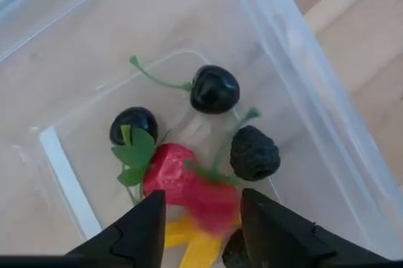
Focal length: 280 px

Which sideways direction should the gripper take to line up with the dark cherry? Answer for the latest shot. Left.
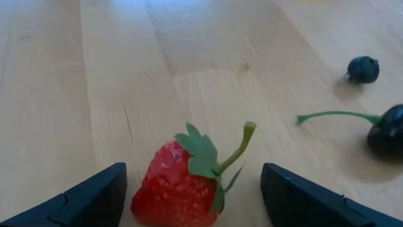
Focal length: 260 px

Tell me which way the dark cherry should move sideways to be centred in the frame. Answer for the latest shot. Left.
